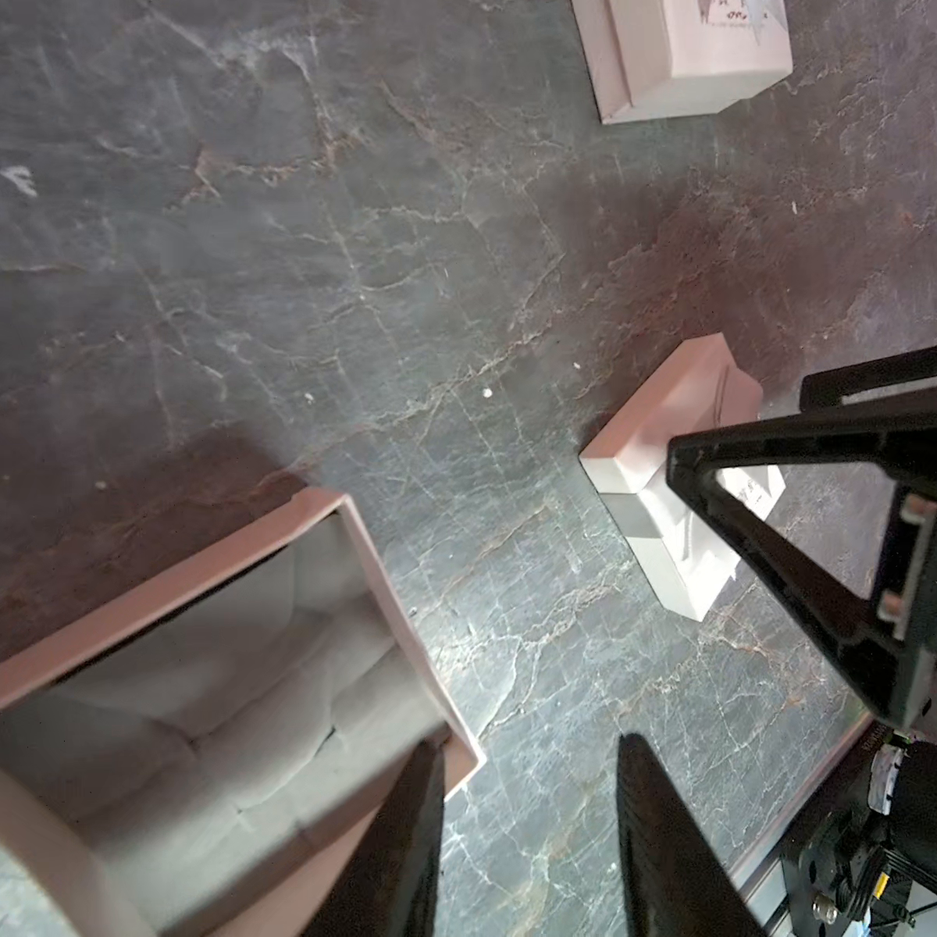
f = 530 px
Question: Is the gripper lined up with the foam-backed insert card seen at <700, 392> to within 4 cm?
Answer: no

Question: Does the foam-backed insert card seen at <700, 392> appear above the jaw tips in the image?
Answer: yes

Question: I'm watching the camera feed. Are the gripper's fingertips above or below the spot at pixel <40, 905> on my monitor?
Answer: above

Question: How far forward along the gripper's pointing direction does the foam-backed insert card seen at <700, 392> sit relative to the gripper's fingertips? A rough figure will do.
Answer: 5 in

